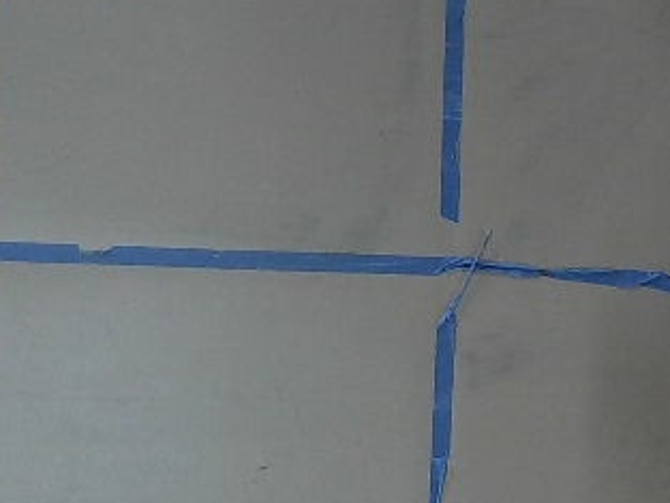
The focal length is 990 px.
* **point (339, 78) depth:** 520mm
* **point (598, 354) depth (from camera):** 508mm
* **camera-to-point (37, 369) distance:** 535mm
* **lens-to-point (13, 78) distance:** 535mm
